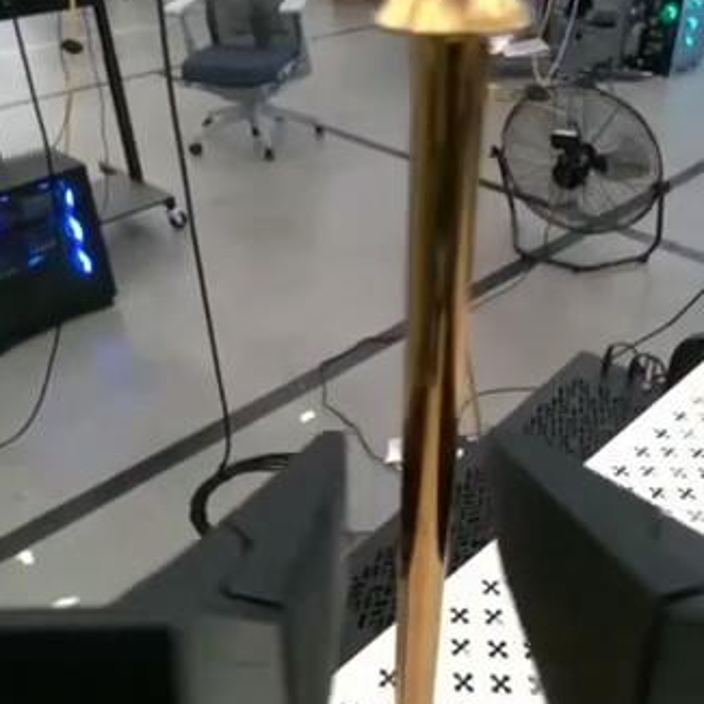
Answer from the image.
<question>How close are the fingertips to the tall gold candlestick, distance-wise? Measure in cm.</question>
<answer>6.9 centimeters</answer>
